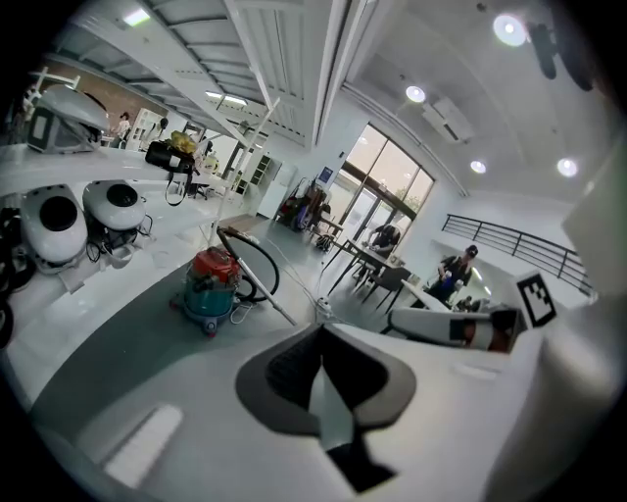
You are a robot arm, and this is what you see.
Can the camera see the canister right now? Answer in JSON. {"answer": true}
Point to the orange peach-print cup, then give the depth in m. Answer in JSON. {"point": null, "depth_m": null}
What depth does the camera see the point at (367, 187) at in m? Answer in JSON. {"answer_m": 4.91}
